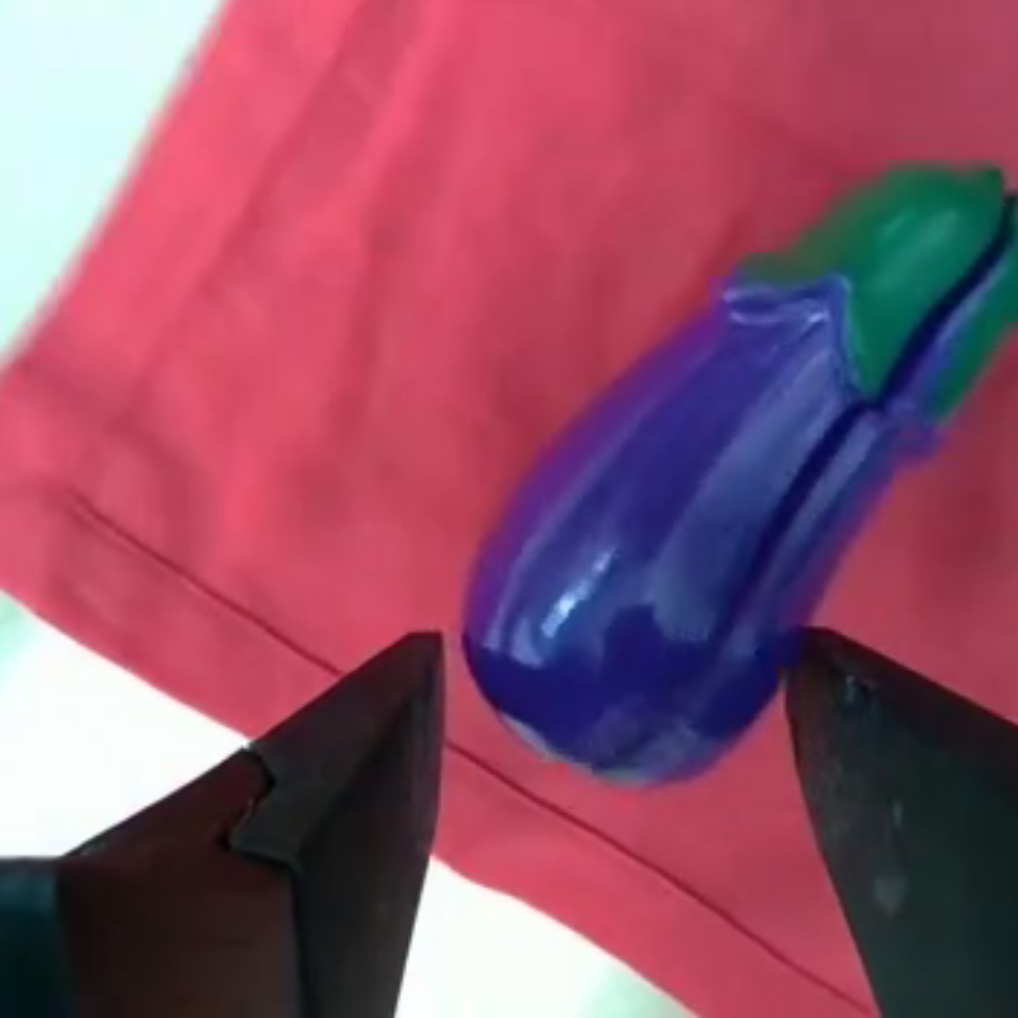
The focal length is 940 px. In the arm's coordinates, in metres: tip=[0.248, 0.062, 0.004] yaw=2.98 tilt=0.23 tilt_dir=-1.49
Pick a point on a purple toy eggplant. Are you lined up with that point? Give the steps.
Purple toy eggplant: at (662, 549)
Going straight down, the gripper lands at: (592, 668)
Gap right in the picture ≈ 0.006 m
Gap up in the picture ≈ 0.017 m
Picture right, in the arm's axes = (cos(yaw), sin(yaw)) = (cos(2.98), sin(2.98)) = (-0.987, 0.161)
Picture up, in the arm's axes = (-sin(yaw), cos(yaw)) = (-0.161, -0.987)
Move = gap right × picture right + gap up × picture up = 0.006 × (-0.987, 0.161) + 0.017 × (-0.161, -0.987) = (-0.009, -0.016) m
New position = tip + move = (0.248, 0.062) + (-0.009, -0.016) = (0.239, 0.046) m
Length of the move = √((-0.009)² + (-0.016)²) = 0.018 m
Lined up (within 0.02 m)? 0.018 < 0.02, so yes
